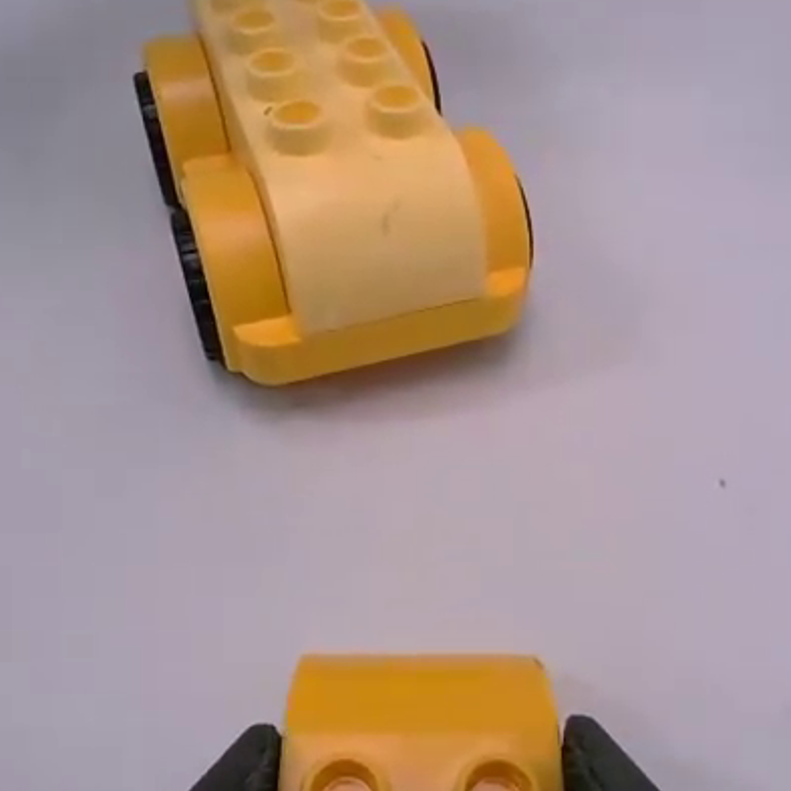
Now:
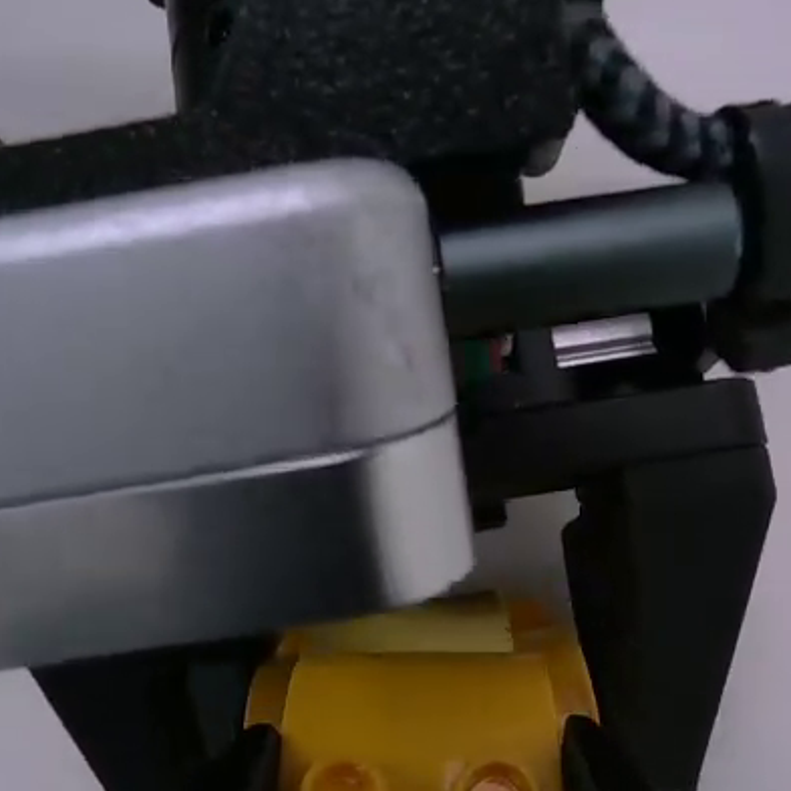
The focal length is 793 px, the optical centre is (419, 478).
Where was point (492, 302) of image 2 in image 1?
moved
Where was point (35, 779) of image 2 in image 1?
out of view
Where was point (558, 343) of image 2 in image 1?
out of view
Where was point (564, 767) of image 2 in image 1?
on the gripper
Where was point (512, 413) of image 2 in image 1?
out of view
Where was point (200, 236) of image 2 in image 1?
out of view
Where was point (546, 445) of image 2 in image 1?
out of view
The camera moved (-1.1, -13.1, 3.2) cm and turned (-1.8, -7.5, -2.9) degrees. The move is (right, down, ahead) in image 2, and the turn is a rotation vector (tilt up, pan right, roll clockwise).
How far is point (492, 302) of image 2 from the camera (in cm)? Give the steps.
Same point in image 1: it moved, so can't triangulate
Depth by eye ≈ 7.2 cm
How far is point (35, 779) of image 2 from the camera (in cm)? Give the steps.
Same point in image 1: out of view, so can't triangulate
Depth by eye ≈ 15.5 cm
